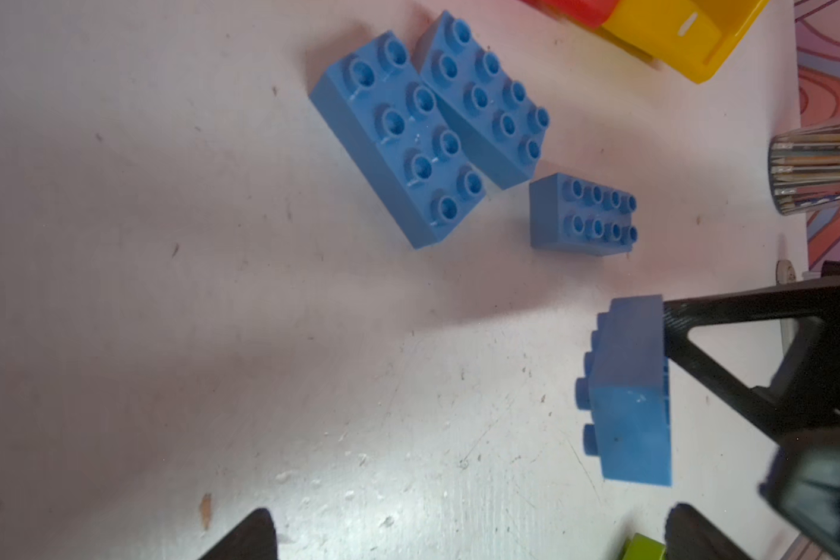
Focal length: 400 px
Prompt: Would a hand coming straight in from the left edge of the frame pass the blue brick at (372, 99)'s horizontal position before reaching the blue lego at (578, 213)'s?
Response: yes

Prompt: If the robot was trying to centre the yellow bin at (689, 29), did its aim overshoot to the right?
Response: no

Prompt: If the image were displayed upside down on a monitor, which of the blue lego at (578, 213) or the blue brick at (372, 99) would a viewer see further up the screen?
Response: the blue lego

